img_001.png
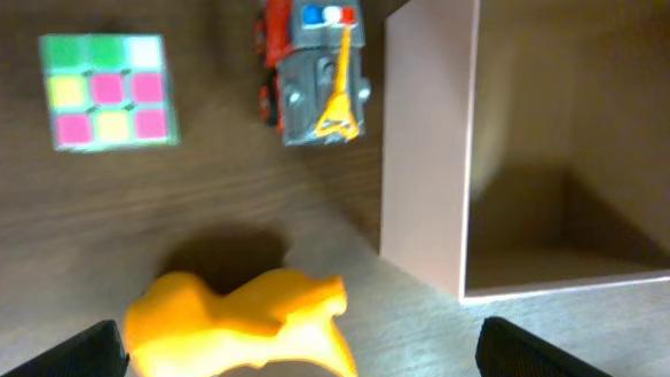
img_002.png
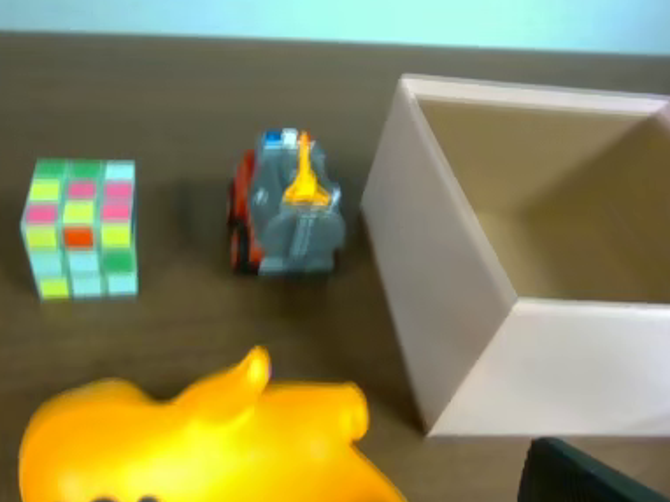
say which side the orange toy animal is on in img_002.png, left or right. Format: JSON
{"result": "left"}

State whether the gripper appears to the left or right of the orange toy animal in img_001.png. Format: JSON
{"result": "right"}

